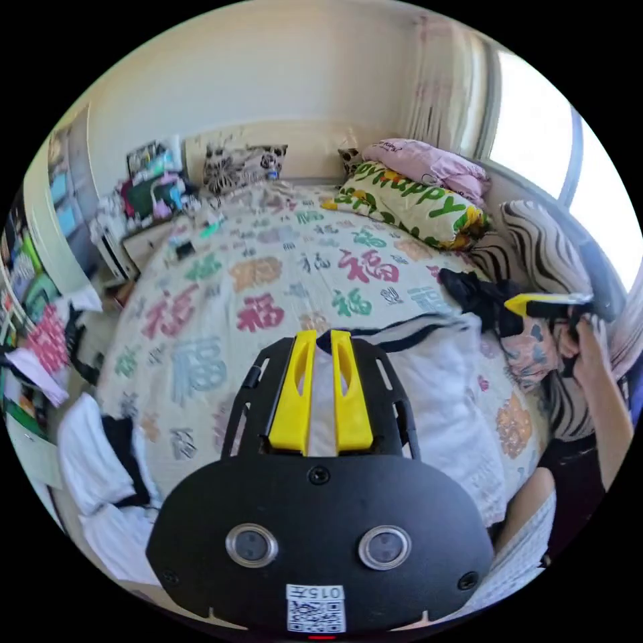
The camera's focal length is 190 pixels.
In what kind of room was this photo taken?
The photo was taken in a bedroom.
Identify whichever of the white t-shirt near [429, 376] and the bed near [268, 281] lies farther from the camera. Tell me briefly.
The bed is further away.
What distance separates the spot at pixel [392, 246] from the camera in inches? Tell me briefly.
Looks like 35 in.
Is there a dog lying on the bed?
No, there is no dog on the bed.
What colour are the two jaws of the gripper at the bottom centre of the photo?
Yellow
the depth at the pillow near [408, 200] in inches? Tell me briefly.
That's 38 in.
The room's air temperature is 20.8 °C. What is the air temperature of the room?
20.8 °C
